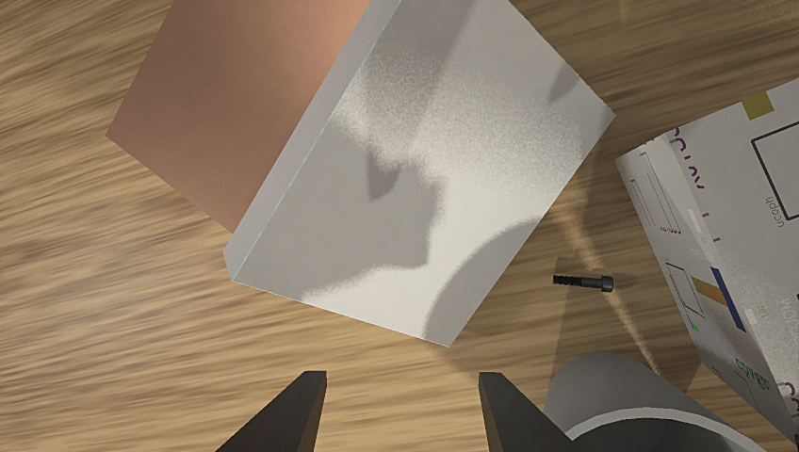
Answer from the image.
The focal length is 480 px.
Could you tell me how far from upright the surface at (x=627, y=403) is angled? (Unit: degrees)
7 degrees

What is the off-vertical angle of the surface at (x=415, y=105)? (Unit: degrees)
42 degrees

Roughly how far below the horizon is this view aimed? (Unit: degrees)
75 degrees

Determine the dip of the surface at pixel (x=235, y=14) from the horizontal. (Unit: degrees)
0 degrees

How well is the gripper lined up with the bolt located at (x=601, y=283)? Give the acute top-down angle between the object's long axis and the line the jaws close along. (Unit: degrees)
3 degrees

